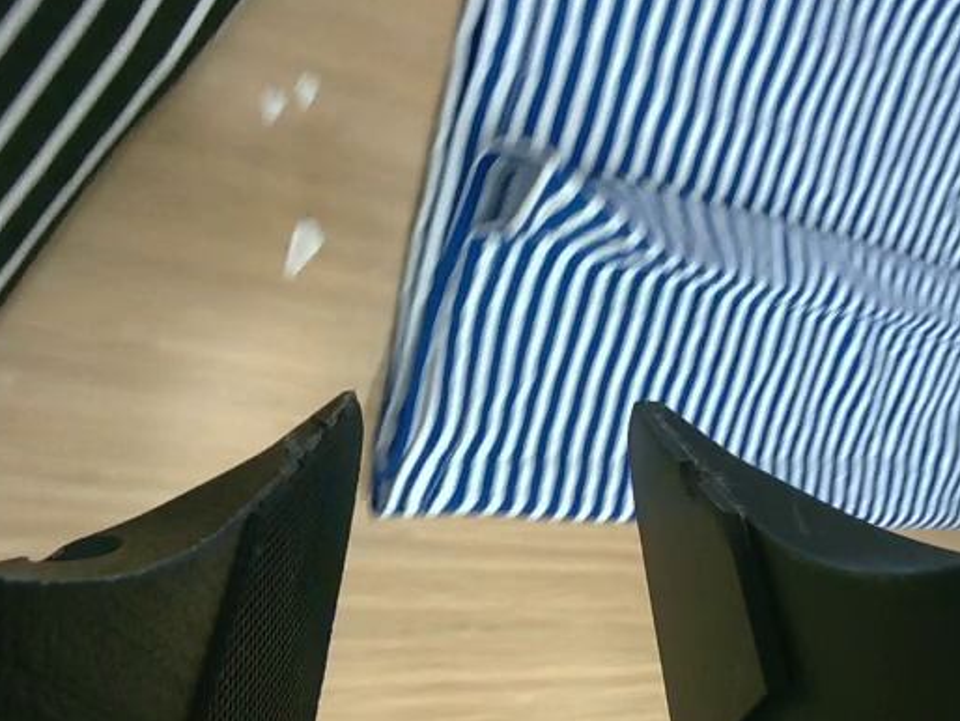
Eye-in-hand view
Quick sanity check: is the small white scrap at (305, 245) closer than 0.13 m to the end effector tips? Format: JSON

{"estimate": true}

